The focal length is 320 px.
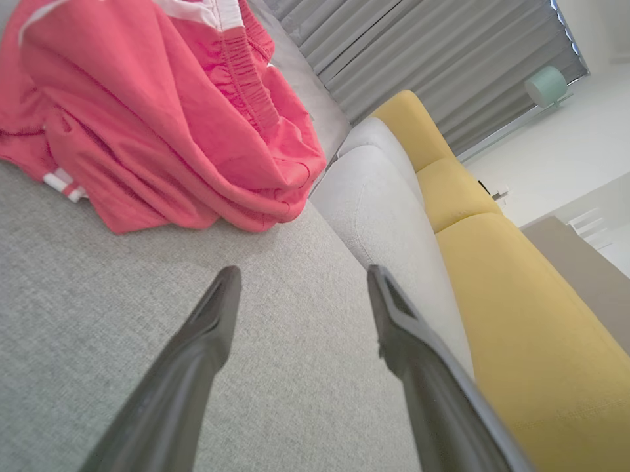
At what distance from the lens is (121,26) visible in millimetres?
140

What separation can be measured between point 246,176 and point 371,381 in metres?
0.21

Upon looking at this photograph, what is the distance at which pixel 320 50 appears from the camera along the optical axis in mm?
3356

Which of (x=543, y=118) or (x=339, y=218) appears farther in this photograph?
(x=543, y=118)

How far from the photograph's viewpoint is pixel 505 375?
831mm

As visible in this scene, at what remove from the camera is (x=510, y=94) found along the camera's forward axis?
3.28 meters

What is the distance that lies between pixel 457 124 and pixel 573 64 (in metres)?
1.13

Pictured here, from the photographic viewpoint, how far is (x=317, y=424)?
0.691 feet

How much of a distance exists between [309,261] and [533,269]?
1099 millimetres

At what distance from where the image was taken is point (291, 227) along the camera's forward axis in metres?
0.33

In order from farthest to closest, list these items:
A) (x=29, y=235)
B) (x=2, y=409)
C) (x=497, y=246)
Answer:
(x=497, y=246), (x=29, y=235), (x=2, y=409)

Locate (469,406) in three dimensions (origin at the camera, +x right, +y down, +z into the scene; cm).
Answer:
(3.0, 3.3, 6.0)

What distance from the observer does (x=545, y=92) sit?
2.71 metres

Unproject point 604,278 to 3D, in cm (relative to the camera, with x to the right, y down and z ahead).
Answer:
(114.9, 16.8, 126.6)

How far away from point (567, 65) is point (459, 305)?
3.32 m

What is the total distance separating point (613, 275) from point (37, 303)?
1.72m

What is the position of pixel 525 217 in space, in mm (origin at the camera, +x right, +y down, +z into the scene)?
(1224, -104, 1889)

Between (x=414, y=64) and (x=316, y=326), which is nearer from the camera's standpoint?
(x=316, y=326)

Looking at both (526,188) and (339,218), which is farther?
(526,188)

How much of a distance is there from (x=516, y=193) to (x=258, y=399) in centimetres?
245.8

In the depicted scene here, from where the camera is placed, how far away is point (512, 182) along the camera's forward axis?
2336mm

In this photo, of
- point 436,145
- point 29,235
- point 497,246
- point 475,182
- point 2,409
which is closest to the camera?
point 2,409

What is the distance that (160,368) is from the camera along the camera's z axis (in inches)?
2.56
